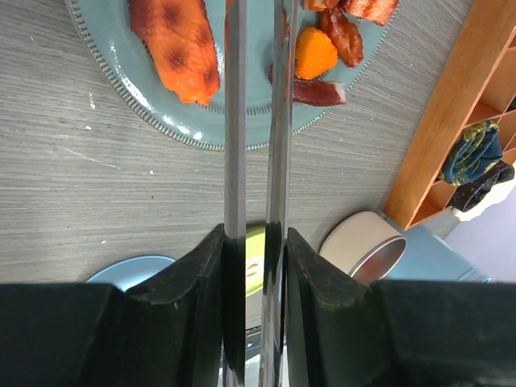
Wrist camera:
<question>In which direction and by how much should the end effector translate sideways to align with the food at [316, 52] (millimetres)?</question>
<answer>Right by 42 mm.</answer>
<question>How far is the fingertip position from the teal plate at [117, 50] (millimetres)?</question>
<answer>114 mm.</answer>
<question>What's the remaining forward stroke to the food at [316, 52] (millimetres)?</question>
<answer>134 mm.</answer>
